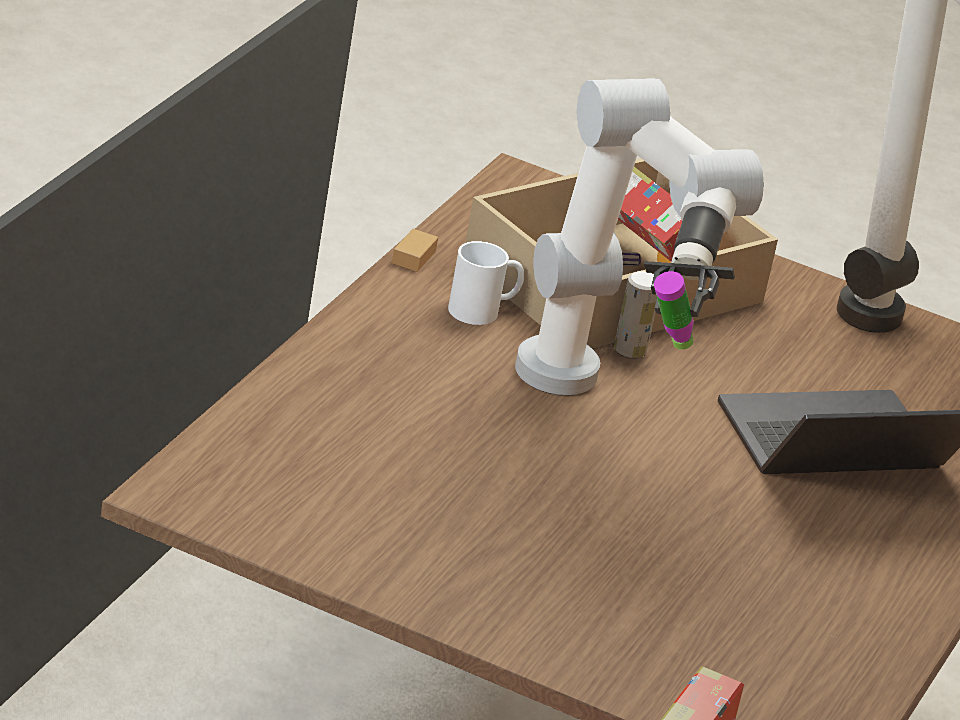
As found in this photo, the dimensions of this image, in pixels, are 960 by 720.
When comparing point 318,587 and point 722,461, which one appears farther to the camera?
point 722,461

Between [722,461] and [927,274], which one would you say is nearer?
[722,461]

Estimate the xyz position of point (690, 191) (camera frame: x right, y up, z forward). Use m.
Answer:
(0.307, 0.245, 4.871)

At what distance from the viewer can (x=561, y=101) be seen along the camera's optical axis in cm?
761.1

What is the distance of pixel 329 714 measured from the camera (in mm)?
5583

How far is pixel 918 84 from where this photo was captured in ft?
17.268

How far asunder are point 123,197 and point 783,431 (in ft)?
3.550

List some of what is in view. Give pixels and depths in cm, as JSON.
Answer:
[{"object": "bottle", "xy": [675, 308], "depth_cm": 472.7}, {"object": "mug", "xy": [481, 282], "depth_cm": 523.5}]

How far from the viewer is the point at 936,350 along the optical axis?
5438 mm

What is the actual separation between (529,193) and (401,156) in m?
1.854

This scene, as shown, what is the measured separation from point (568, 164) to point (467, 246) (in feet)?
6.917

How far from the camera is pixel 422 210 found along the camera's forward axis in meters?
7.082

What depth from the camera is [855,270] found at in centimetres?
543.1

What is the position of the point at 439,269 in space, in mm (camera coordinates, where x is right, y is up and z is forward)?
(-65, 146, 5404)

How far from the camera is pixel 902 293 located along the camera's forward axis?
710.9 centimetres

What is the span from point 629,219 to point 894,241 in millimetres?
430

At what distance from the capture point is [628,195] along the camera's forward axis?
5450 mm

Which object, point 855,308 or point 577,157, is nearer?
point 855,308
